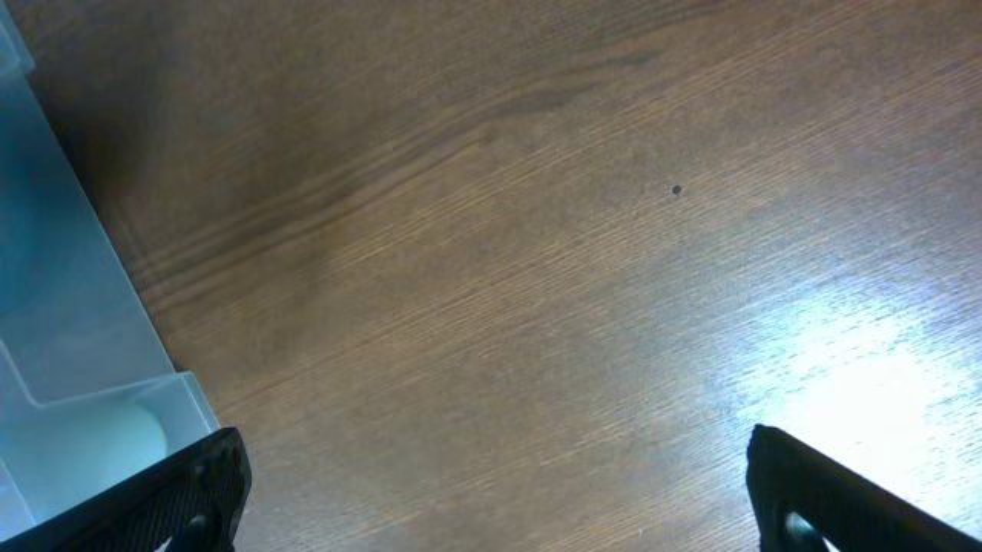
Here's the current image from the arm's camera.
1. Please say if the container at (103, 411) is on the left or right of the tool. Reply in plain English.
Measured against the claw, the container at (103, 411) lies left.
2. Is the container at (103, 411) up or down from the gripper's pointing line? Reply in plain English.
To aim directly at the container at (103, 411), the end effector must shift, in its own frame, down.
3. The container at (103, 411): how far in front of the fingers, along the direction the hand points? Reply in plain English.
Along the gripper's pointing direction, the container at (103, 411) lies ahead of the fingertips by 13.0 cm.
